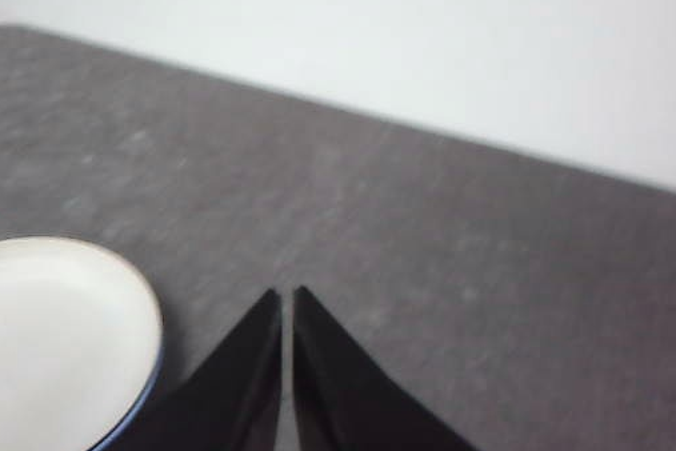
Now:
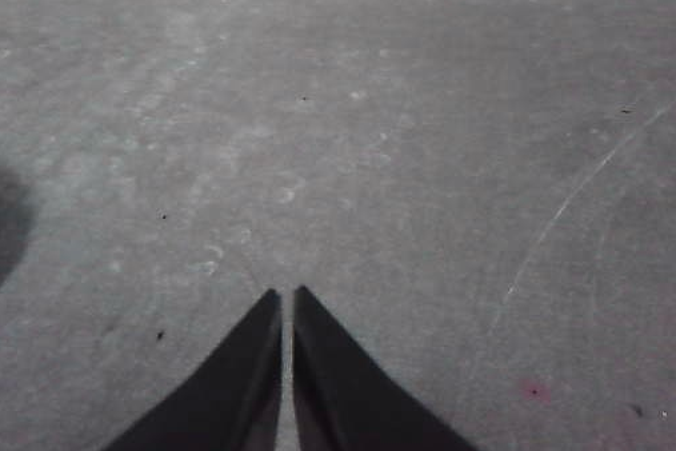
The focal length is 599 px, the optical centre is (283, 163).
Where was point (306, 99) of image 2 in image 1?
[422, 287]
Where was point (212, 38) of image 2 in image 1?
[351, 186]
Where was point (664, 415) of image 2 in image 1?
out of view
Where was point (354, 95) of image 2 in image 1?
[466, 294]
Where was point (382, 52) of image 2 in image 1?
[501, 245]
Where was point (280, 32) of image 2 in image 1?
[412, 194]
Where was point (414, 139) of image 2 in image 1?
[511, 366]
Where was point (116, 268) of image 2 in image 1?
hidden
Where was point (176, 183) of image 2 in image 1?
hidden
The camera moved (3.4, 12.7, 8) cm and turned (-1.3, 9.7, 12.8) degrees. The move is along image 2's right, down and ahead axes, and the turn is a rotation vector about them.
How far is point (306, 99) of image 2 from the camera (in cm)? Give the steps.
Match in image 1: (422, 287)
Lens distortion: small
Without the rotation = (422, 287) rotated by (1.3, -9.7, -12.8) degrees = (340, 248)
Disparity in y = 248 - 99 = 149 px
Pixels from centre = 248 - 163 = 85 px
Depth = (focal length × move down - pixels from centre × move ahead) / disparity = (599 × 12.7 - 85 × 8) / 149 = (7607.3 - 680) / 149 = 6927.3 / 149 = 46.5 cm
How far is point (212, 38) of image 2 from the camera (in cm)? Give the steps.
Match in image 1: (351, 186)
Lens distortion: small
Without the rotation = (351, 186) rotated by (1.3, -9.7, -12.8) degrees = (252, 168)
Disparity in y = 168 - 38 = 130 px
Pixels from centre = 168 - 163 = 5 px
Depth = (focal length × move down - pixels from centre × move ahead) / disparity = (599 × 12.7 - 5 × 8) / 130 = (7607.3 - 40) / 130 = 7567.3 / 130 = 58.2 cm
